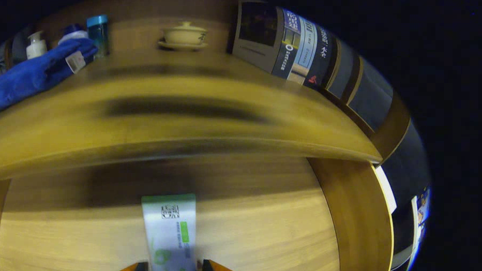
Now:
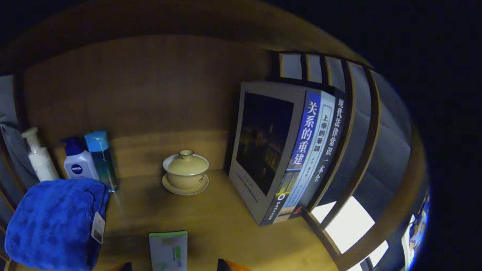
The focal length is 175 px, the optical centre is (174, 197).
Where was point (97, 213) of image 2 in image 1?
[78, 52]
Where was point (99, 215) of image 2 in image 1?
[81, 55]
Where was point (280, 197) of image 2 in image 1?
[288, 47]
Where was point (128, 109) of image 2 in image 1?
out of view
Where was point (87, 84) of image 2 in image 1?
out of view
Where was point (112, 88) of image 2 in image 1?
out of view
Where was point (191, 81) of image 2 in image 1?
out of view
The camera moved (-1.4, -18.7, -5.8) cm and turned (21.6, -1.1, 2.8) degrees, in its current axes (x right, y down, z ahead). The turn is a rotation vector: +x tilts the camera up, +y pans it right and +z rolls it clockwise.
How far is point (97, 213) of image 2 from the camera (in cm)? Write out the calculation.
In image 1: (78, 52)
Lens distortion: too large to triangulate
Estimated depth ≈ 25.7 cm
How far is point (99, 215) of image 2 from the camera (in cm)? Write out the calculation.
In image 1: (81, 55)
Lens distortion: too large to triangulate
Estimated depth ≈ 26.6 cm
